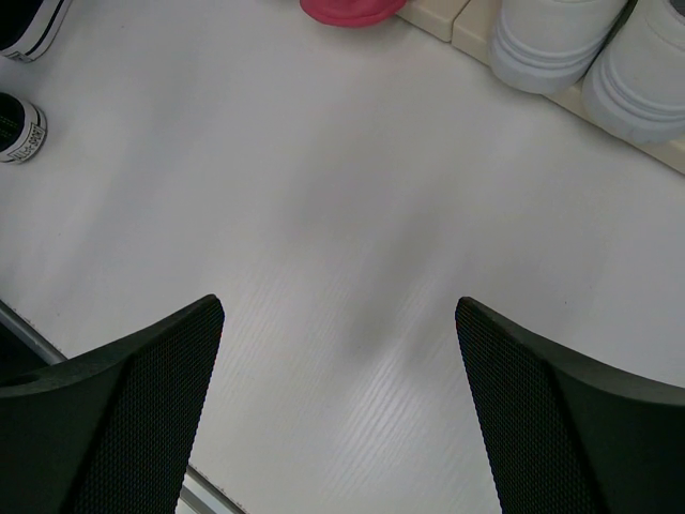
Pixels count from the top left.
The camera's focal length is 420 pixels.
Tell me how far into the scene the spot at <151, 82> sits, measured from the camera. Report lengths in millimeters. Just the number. 395
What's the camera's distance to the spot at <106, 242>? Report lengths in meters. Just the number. 0.380
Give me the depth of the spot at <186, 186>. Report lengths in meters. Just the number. 0.368
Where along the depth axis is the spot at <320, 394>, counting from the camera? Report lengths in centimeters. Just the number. 31.4
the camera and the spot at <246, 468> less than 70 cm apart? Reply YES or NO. YES
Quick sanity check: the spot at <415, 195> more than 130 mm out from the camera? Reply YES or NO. YES
